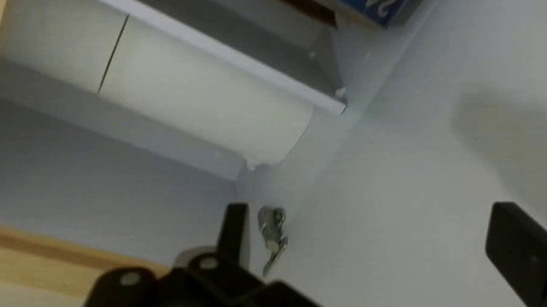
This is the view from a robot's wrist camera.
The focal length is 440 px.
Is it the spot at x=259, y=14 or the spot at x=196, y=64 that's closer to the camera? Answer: The spot at x=196, y=64.
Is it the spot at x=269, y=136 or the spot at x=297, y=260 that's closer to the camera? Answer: The spot at x=297, y=260.
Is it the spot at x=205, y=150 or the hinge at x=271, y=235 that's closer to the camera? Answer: The hinge at x=271, y=235.
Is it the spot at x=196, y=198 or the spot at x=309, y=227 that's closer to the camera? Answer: The spot at x=309, y=227.
